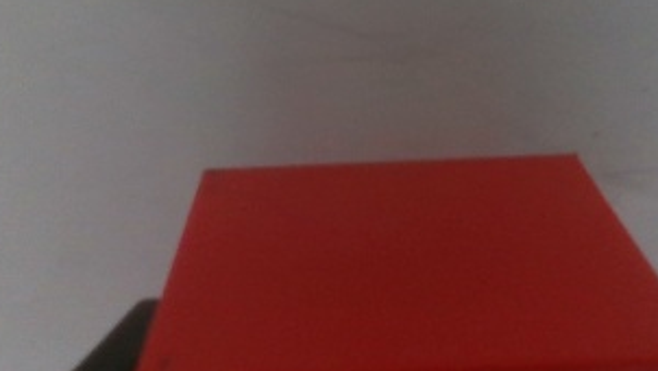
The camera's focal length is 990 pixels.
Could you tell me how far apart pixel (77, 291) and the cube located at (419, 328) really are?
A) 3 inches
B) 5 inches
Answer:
A) 3 inches
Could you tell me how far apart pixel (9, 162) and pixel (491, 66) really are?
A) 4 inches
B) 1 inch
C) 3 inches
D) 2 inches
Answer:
C) 3 inches
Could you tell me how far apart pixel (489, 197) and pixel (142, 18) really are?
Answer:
2 inches
